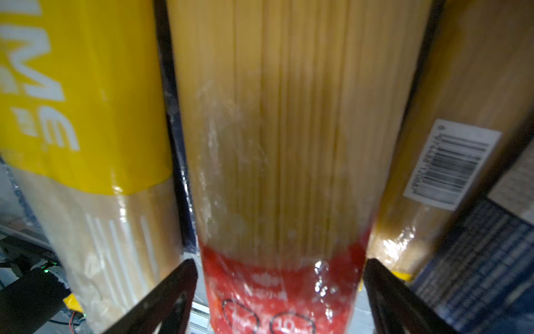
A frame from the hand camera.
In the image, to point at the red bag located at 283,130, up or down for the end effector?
up
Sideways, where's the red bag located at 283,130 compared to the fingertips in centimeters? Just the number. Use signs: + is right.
0.2
